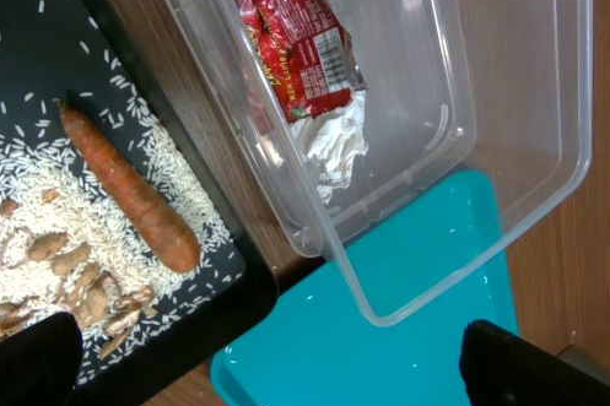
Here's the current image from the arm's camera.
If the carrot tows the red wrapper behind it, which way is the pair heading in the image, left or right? Left
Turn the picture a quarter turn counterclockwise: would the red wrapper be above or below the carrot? Above
